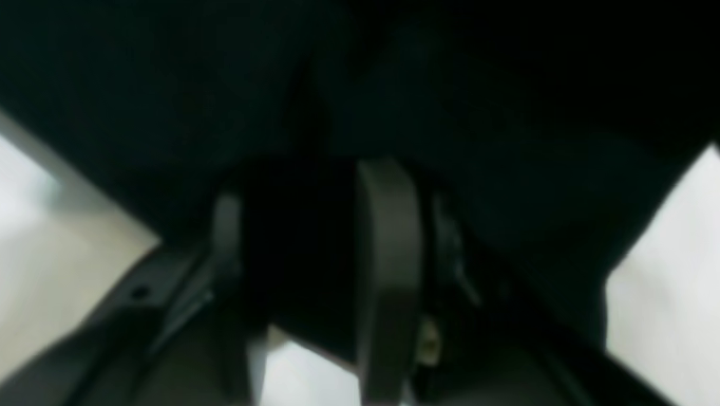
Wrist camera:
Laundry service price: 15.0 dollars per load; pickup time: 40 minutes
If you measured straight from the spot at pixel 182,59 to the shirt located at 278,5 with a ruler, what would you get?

2.7 centimeters

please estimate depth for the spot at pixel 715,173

20.7 centimeters

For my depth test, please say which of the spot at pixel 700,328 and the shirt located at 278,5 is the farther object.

the spot at pixel 700,328

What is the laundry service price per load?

15.0 dollars

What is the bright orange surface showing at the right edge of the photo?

The surface at the right edge is white or pale grey, not orange.

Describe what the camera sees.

A very dark, cloth-like item with a slight teal tint fills most of the blurry view, lying over a pale surface. Gripper parts reach in from the bottom, with grey upright pieces near the middle.

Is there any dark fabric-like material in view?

Yes, there is.

